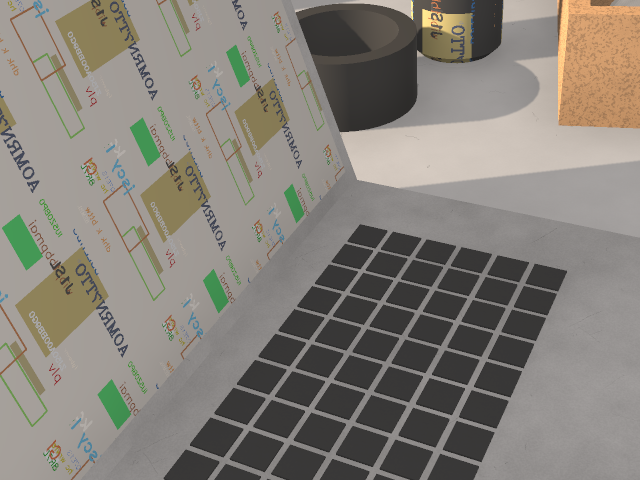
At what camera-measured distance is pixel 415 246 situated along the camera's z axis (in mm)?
482

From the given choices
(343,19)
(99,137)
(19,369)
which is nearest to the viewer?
(19,369)

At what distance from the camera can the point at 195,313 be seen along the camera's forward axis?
1.379ft

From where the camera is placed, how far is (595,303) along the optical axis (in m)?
0.438

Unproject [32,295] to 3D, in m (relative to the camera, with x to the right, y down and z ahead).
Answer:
(-0.106, 0.020, 0.346)

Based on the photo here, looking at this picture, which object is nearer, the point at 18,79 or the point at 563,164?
the point at 18,79

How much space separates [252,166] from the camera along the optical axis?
0.460 m

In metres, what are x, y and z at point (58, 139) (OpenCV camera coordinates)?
(-0.100, -0.039, 0.360)

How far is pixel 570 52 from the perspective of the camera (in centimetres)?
57.0

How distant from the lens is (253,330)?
0.439 meters

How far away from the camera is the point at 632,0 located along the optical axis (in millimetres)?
700

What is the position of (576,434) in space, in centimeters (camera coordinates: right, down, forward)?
(10.2, 7.8, 37.4)

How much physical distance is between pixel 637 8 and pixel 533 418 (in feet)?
0.953

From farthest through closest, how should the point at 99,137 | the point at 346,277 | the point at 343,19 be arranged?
1. the point at 343,19
2. the point at 346,277
3. the point at 99,137

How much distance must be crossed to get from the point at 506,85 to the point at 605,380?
302 mm

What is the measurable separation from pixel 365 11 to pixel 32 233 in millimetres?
368

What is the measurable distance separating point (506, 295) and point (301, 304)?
9.8 centimetres

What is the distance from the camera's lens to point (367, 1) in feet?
2.593

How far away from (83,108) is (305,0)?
464 millimetres

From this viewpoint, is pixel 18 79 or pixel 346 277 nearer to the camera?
pixel 18 79

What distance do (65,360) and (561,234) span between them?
0.260 metres

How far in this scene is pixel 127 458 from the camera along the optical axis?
38.0 centimetres
